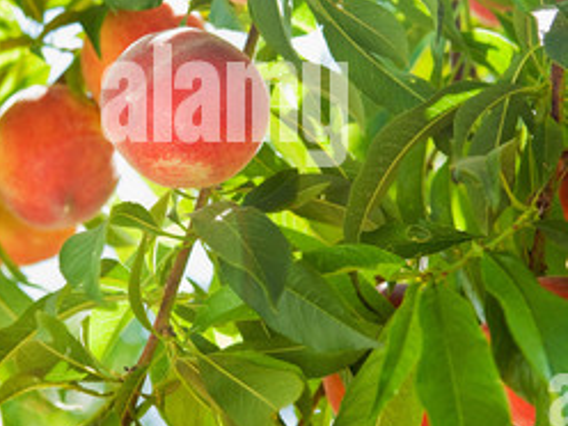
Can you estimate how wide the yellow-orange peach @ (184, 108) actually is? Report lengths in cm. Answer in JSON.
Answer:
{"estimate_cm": 7.4}
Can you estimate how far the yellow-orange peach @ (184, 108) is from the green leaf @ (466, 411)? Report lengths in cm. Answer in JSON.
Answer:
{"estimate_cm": 20.4}
